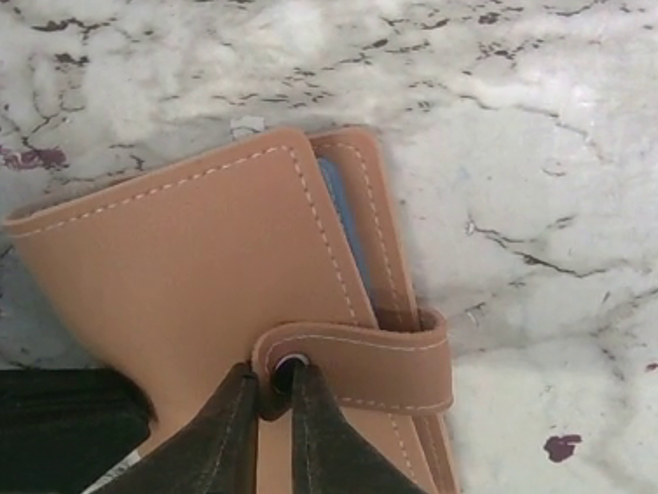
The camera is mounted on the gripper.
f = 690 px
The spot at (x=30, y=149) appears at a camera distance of 5.8 inches.
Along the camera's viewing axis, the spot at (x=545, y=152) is 5.2 inches out.
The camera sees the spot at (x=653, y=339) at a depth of 5.8 inches.
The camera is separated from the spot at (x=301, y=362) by 5.7 inches.
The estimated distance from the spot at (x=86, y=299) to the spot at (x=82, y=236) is 0.6 inches.
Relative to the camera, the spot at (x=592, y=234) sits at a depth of 5.5 inches.
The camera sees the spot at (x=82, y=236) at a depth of 5.4 inches.
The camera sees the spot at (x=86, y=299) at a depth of 5.7 inches.
